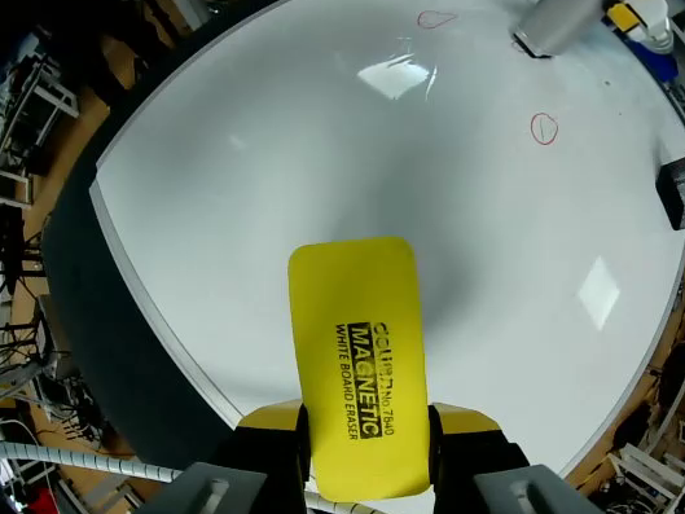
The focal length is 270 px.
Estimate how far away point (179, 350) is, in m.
0.167
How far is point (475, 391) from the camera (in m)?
0.171
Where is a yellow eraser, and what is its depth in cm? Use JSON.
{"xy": [355, 293], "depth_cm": 10.1}
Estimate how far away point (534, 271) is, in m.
0.171
